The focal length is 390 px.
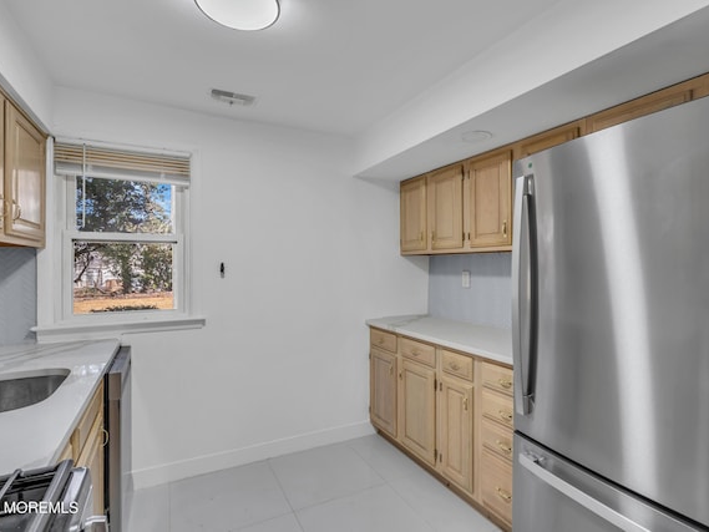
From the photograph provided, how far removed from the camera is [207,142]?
2.54m

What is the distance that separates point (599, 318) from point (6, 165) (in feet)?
7.80

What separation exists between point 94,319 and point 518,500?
2431mm

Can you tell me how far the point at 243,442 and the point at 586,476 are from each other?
213 cm

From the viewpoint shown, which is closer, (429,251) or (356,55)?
(356,55)

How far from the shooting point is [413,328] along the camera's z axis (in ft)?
8.77

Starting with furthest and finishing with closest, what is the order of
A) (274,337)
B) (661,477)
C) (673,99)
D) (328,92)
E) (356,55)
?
1. (274,337)
2. (328,92)
3. (356,55)
4. (673,99)
5. (661,477)

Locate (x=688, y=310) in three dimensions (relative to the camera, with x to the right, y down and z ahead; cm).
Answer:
(84, 11, 98)

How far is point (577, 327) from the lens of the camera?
1.23 metres

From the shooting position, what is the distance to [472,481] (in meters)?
2.09

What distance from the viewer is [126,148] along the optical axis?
2334 millimetres

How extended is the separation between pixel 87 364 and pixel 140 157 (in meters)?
1.31

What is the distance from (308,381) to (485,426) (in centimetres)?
134

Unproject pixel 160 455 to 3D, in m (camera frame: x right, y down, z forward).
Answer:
(-1.22, 1.19, 2.41)

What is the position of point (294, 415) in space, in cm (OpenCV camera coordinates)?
(-44, 109, 282)

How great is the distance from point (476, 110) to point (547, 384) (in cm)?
126

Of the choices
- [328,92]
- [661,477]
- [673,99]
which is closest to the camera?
[661,477]

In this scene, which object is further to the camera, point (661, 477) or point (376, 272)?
point (376, 272)

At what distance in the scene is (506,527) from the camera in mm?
1920

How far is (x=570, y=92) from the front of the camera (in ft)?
5.26

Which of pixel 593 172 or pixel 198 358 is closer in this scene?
pixel 593 172

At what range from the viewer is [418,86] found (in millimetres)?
2146

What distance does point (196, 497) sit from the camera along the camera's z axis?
87.7 inches
